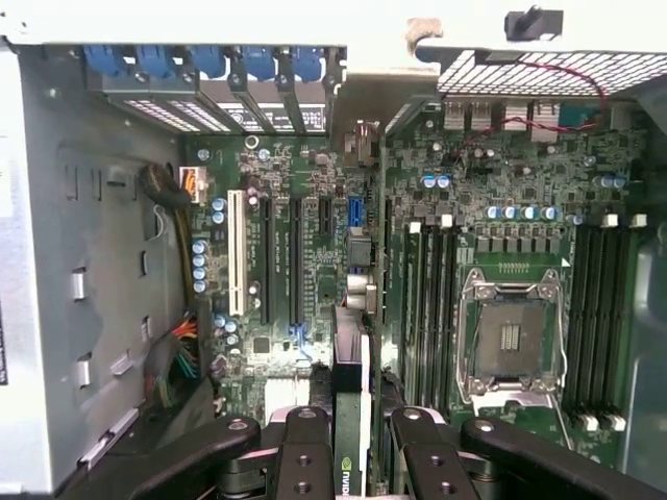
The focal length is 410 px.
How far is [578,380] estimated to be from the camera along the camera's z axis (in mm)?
303

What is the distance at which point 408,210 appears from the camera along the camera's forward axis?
0.29 m

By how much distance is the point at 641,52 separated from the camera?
0.14 metres

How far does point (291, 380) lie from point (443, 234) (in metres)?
0.15

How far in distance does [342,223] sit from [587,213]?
0.17 m

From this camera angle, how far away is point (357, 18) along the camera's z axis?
0.13 metres

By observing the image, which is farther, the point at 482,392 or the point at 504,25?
the point at 482,392

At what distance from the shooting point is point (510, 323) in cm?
29.8

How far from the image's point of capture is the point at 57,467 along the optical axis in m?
0.16

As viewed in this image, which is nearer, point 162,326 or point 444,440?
point 444,440

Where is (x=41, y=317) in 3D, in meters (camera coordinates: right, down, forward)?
(-0.108, 0.023, 0.150)

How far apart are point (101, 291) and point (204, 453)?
135 millimetres

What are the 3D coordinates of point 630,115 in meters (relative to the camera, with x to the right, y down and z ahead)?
(0.189, -0.089, 0.258)

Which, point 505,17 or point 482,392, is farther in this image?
point 482,392

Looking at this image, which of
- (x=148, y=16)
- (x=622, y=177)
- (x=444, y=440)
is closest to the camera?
(x=444, y=440)

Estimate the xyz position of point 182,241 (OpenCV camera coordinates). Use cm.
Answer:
(-10.3, -0.9, 28.3)

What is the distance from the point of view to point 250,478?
0.303ft

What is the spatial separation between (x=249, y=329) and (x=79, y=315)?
0.14 metres

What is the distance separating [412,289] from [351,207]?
0.07 metres

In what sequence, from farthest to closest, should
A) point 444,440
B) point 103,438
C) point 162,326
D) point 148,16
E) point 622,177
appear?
point 622,177 → point 162,326 → point 103,438 → point 148,16 → point 444,440

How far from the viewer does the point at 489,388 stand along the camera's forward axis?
30.0 cm

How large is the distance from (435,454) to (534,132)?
0.763ft

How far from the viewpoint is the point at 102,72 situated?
0.17 metres
